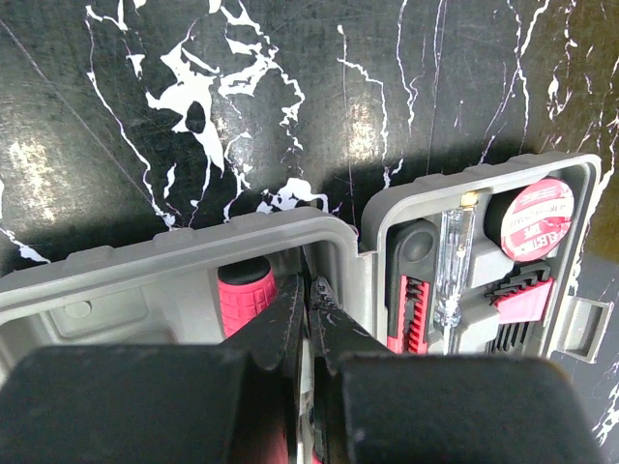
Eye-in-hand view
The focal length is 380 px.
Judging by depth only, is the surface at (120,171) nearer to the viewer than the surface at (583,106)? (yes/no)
yes

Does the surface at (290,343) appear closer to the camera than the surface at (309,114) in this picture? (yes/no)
yes

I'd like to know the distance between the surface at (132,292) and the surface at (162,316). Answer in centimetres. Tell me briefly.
The 3D distance between the surface at (132,292) and the surface at (162,316) comes to 1.5 centimetres.

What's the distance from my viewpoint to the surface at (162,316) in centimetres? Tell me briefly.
The surface at (162,316) sits 14.2 centimetres from the camera.

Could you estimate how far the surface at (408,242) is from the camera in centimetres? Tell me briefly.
The distance from the camera to the surface at (408,242) is 15.0 centimetres.

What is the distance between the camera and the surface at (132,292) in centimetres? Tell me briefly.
From where the picture was taken, the surface at (132,292) is about 13.4 centimetres away.

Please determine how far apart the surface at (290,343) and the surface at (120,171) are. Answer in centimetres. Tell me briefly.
As the crow flies, the surface at (290,343) to the surface at (120,171) is 8.2 centimetres.

